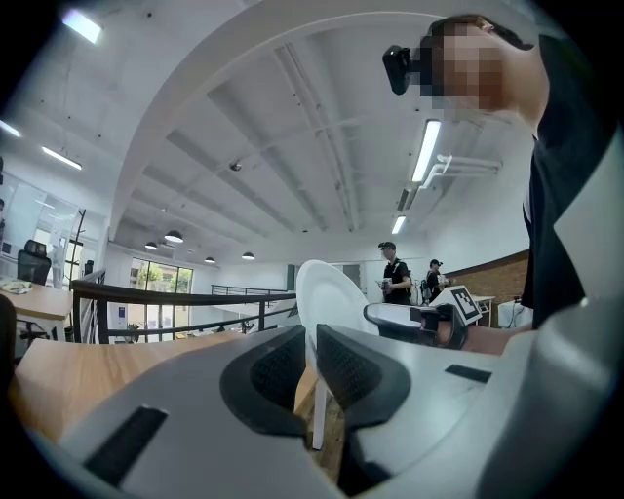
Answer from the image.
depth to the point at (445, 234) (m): 3.8
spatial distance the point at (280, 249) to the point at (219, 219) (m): 3.2
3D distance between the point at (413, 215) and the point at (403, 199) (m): 1.1
